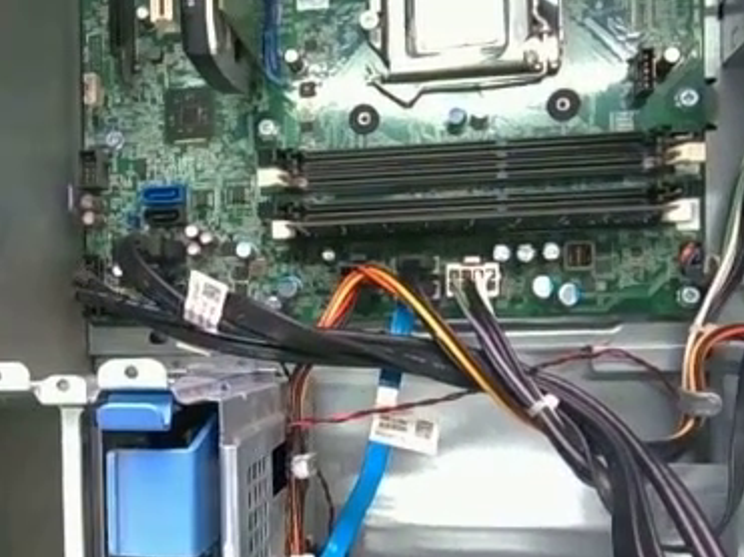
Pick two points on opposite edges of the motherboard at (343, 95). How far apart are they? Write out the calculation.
True size ≈ 24.7 cm
Endpoints: (83, 95), (708, 95)
Apparent size = 708 - 83 = 625 px
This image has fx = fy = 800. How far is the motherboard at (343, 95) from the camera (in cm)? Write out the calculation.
Depth = focal length × true size / apparent size = 800 × 24.7 / 625 = 31.6 cm
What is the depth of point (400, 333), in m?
0.280
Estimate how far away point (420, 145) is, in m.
0.308
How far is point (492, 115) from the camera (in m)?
0.308
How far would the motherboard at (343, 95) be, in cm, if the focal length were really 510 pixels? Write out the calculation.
Depth = focal length × true size / apparent size = 510 × 24.7 / 625 = 20.2 cm
